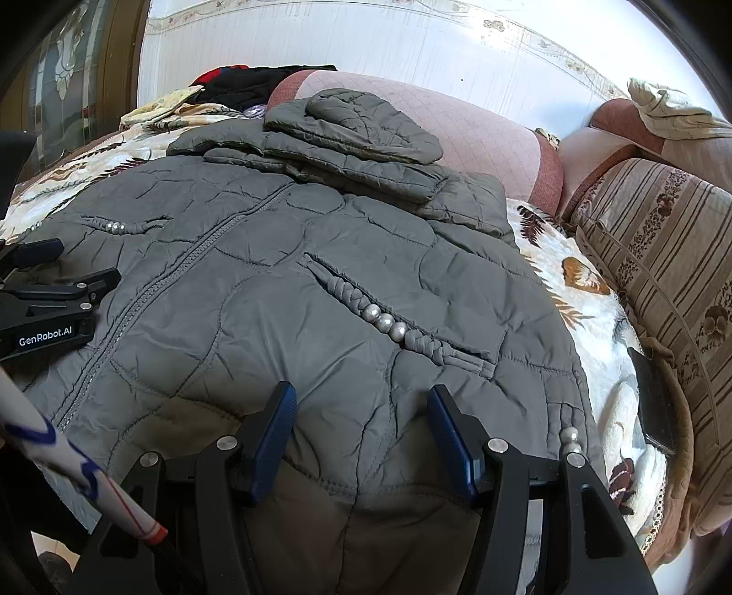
### What margin of depth does point x=553, y=202 have over point x=324, y=367? In metres, please. No need to be exact.
~0.44 metres

### How far from the camera would you say point x=387, y=104 is? In metres, please. No need to be exact.
~0.37 metres

### Point x=267, y=175 is how far from point x=177, y=384? In metres, please. No need to be exact.
~0.26 metres

### Could you estimate how far point x=267, y=175 is from the camera? In metres, please. No need to be exact.
~0.28 metres

### Which sits closer to the camera, point x=177, y=384 or point x=449, y=289, in this frame?
point x=177, y=384

### How far back from the lens is point x=140, y=438? In metres, please. No need to be exact.
~0.08 metres

### Estimate the distance that separates point x=387, y=104 and point x=553, y=202. In metres, please. No need to be exact.
~0.50 metres

